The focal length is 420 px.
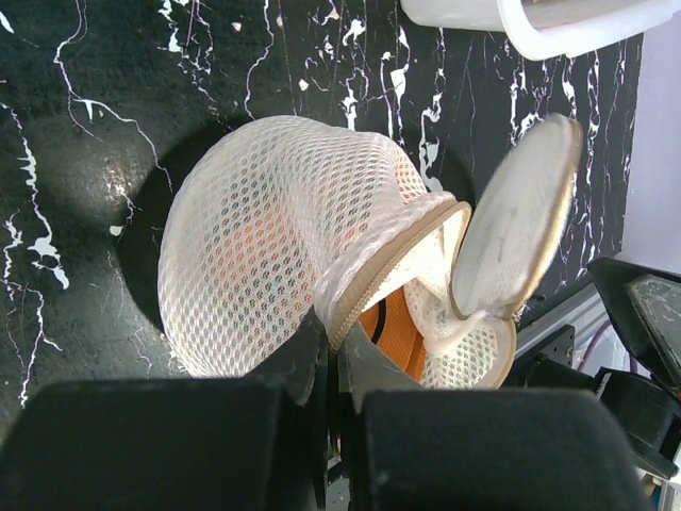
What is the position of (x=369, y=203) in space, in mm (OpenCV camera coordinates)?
(10, -20, 147)

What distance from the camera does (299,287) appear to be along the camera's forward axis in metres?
0.160

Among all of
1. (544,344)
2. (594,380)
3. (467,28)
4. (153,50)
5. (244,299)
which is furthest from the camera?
(544,344)

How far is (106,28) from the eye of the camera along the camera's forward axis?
7.44 inches

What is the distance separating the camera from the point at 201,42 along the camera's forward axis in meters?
0.214

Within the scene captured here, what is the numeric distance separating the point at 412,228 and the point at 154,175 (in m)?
0.147

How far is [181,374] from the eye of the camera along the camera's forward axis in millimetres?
243

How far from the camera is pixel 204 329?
183 mm

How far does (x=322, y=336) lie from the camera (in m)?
0.110

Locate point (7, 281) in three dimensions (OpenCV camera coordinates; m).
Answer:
(-0.151, 0.010, 0.186)

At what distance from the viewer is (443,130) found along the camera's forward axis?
1.092 ft

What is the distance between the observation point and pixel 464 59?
1.084 feet

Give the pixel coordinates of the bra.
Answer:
[385, 328]

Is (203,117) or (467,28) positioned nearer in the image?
(203,117)

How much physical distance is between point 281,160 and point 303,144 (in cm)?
1.2

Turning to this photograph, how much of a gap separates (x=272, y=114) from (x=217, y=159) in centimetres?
6.7

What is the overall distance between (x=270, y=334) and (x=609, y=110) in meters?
0.523

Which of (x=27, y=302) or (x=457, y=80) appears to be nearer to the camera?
(x=27, y=302)
